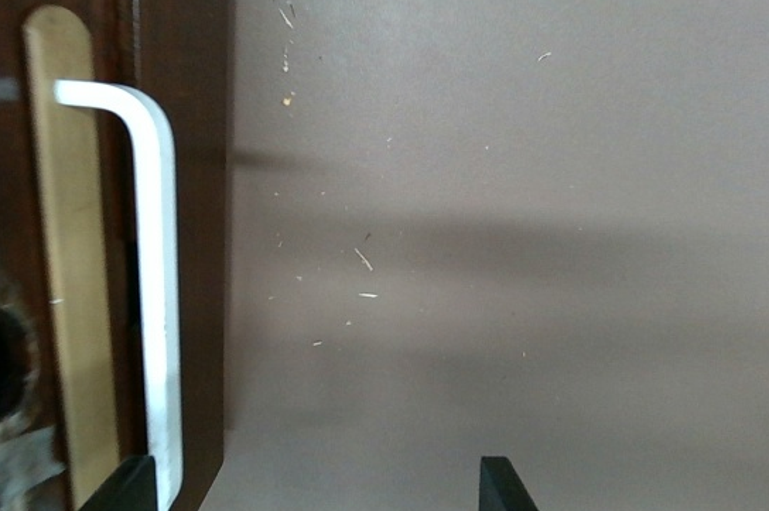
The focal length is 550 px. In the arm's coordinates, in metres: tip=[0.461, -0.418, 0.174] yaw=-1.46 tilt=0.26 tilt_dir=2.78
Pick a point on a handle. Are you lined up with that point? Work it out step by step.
Handle: pixel (157, 287)
Going straight down, the gripper lands at: (370, 271)
Error right in the picture ≈ -0.057 m
Error up in the picture ≈ 0.047 m (as if seen from straight overhead; perspective puts the point's pixel below the landing spot)
Picture right, in the arm's axes = (cos(yaw), sin(yaw)) = (cos(-1.46), sin(-1.46)) = (0.111, -0.994)
Picture up, in the arm's axes = (-sin(yaw), cos(yaw)) = (0.994, 0.111)
Move = error right × picture right + error up × picture up = -0.057 × (0.111, -0.994) + 0.047 × (0.994, 0.111) = (0.040, 0.062) m
Goal = tip + move = (0.461, -0.418) + (0.040, 0.062) = (0.501, -0.356) m
Distance to move = √(0.040² + 0.062²) = 0.074 m
Lined up (within 0.02 m)? 0.074 ≥ 0.02, so no
